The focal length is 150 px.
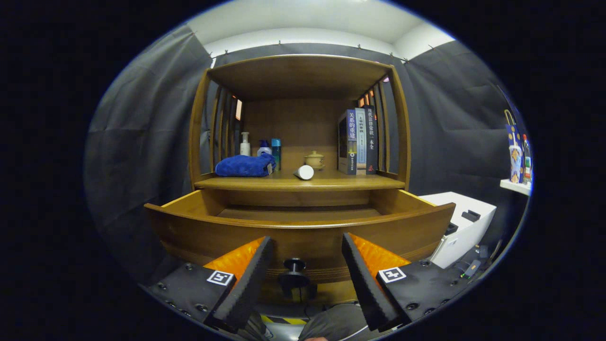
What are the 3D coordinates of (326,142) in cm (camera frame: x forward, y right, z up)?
(61.3, 8.1, 16.0)

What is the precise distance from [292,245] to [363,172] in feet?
1.267

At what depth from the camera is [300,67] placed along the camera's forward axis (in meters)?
0.361

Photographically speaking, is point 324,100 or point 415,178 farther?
point 415,178

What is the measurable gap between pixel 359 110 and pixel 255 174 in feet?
1.277

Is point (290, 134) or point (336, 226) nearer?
point (336, 226)

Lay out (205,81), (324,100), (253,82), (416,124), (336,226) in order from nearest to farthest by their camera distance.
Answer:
1. (336,226)
2. (205,81)
3. (253,82)
4. (324,100)
5. (416,124)

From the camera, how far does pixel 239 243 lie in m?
0.151

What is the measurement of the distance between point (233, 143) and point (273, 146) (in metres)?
0.170

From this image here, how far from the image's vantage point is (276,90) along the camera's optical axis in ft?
1.730

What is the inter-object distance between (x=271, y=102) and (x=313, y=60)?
12.40 inches

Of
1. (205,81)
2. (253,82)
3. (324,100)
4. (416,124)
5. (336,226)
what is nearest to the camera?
(336,226)

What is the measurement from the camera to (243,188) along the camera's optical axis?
330 millimetres

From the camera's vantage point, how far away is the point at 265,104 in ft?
1.931

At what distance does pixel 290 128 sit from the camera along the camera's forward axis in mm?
604

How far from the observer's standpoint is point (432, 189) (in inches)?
34.72

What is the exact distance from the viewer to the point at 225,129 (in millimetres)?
518

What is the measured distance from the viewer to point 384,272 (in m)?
0.069

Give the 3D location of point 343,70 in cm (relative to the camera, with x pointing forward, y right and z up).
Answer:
(37.1, 11.7, 38.9)

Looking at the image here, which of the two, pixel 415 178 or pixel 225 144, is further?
pixel 415 178

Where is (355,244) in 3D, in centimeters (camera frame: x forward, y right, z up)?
(12.3, 4.4, -7.0)

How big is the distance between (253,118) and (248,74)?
0.805ft

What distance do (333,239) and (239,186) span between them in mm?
261
